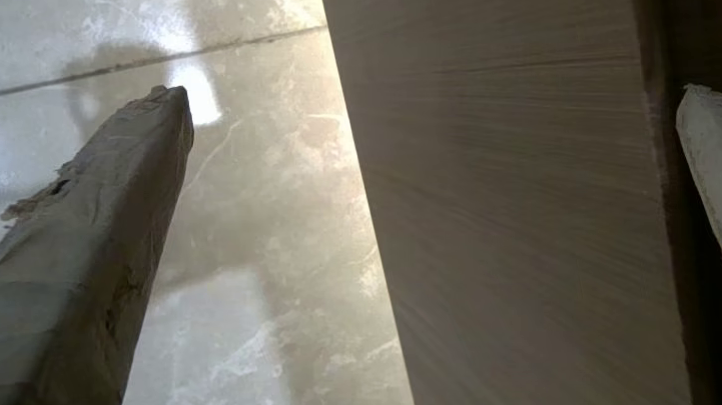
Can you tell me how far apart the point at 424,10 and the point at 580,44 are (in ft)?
0.281

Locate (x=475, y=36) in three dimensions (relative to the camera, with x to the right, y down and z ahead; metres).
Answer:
(0.034, -0.050, 0.192)

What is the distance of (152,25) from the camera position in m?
0.538

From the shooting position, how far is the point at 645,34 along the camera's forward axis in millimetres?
130

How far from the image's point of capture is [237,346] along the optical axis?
1.956 feet

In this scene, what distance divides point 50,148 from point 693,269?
514mm

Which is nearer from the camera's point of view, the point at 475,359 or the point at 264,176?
the point at 475,359

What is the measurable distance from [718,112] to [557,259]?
73 mm

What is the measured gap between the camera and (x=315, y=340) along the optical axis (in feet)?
2.018

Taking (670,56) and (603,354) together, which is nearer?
(670,56)

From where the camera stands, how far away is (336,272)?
61.1cm

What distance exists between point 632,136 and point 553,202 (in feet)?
0.133

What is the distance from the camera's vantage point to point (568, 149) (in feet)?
0.529

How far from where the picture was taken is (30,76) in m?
0.520

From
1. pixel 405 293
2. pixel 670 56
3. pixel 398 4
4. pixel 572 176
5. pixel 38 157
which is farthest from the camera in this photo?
pixel 38 157

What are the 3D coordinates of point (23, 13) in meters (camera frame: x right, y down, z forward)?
(-0.267, -0.150, 0.512)

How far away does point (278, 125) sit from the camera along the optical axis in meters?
0.577

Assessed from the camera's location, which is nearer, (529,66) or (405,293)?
(529,66)

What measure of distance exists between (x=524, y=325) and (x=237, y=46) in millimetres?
420

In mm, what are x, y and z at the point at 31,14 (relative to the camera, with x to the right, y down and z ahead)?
(-261, -149, 514)

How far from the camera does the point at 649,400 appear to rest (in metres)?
0.156

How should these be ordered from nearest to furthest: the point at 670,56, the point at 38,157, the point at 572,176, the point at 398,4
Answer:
the point at 670,56 < the point at 572,176 < the point at 398,4 < the point at 38,157

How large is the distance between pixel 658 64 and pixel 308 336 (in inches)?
20.37
